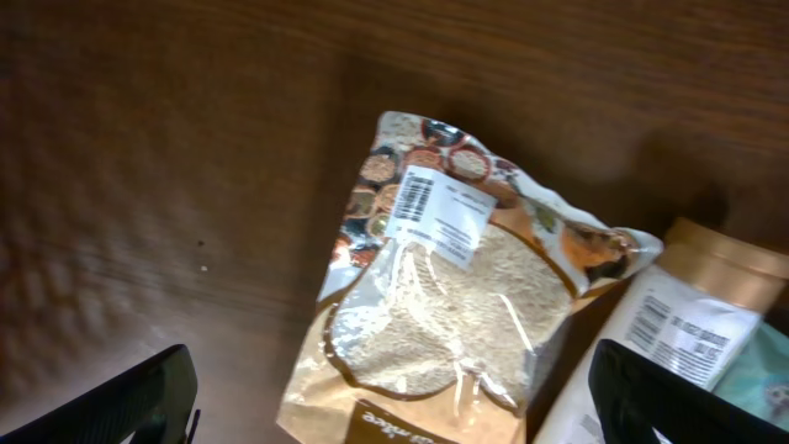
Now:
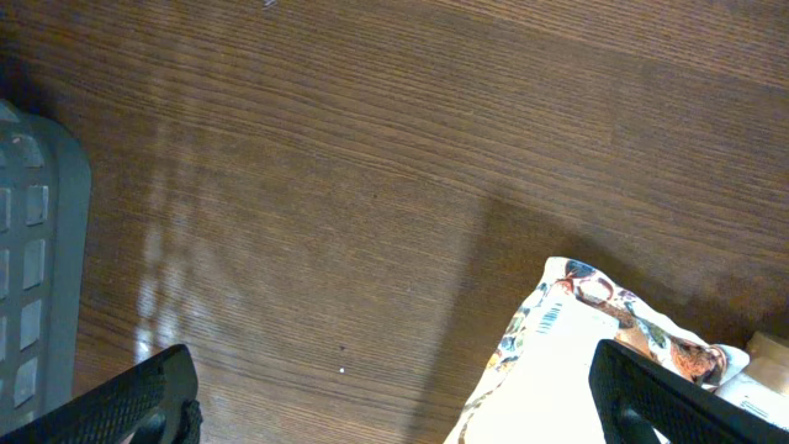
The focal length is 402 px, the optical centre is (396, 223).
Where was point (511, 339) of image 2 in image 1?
[359, 222]
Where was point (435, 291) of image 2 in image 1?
[293, 175]
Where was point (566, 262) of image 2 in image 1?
[420, 121]
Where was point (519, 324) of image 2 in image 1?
[370, 204]
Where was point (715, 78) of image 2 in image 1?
out of view
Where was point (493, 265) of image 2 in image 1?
[357, 141]
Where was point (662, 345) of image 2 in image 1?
[551, 230]
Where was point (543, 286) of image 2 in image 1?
[388, 152]
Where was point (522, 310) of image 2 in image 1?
[365, 183]
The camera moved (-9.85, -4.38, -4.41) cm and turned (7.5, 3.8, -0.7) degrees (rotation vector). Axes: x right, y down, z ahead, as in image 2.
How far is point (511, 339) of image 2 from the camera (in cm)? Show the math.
Match in image 1: (359, 222)
Lens distortion: small
Corrected for the turn = (359, 222) rotated by (-7.5, -3.8, 0.7) degrees = (331, 275)
Shift in x = 331 − 511 = -180 px
Pixels from centre = 331 − 396 = -65 px
Depth = (focal length × move right − pixels from centre × move ahead) / shift = (402 × (-9.85) − (-65) × (-4.41)) / (-180) = (-3959.7 − 286.65) / (-180) = -4246.35 / (-180) = 23.6 cm
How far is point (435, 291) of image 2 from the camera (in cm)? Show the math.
Match in image 1: (293, 175)
Lens distortion: small
Corrected for the turn = (293, 175) rotated by (-7.5, -3.8, 0.7) degrees = (265, 226)
Shift in x = 265 − 435 = -170 px
Pixels from centre = 265 − 396 = -131 px
Depth = (focal length × move right − pixels from centre × move ahead) / shift = (402 × (-9.85) − (-131) × (-4.41)) / (-170) = (-3959.7 − 577.71) / (-170) = -4537.41 / (-170) = 26.7 cm
